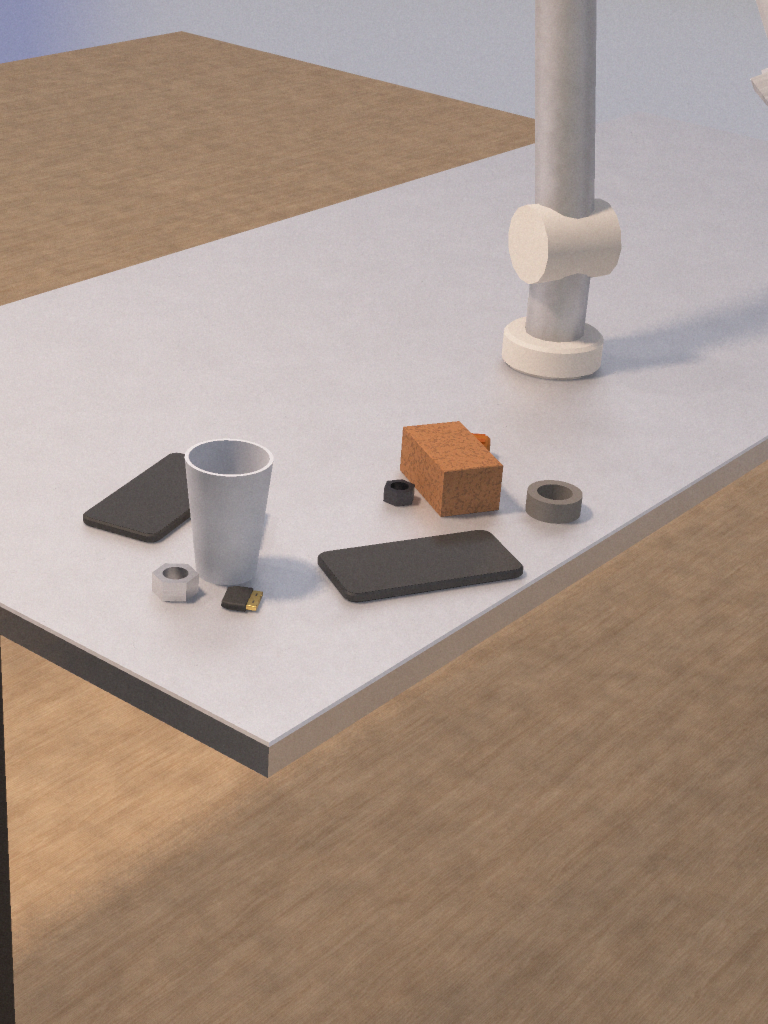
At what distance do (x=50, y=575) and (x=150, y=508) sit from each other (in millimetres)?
131

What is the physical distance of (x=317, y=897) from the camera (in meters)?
2.56

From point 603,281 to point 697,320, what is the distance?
0.499 ft

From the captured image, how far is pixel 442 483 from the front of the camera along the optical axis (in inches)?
61.86

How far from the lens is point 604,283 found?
2175mm

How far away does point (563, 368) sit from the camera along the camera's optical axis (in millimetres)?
1880

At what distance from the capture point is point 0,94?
6.46 m

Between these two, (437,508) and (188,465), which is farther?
(437,508)

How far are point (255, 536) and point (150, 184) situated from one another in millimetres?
4327

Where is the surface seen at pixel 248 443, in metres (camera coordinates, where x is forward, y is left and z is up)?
(1.454, 0.110, 0.055)

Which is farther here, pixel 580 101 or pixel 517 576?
pixel 580 101

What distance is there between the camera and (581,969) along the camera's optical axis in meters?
2.46

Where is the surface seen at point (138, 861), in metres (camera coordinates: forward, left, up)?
(2.609, 0.356, -0.507)

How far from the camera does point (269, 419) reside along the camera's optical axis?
1751 millimetres

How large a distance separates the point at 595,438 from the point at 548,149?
305mm

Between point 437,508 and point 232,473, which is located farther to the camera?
point 437,508

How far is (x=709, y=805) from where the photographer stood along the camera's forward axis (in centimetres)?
282.2
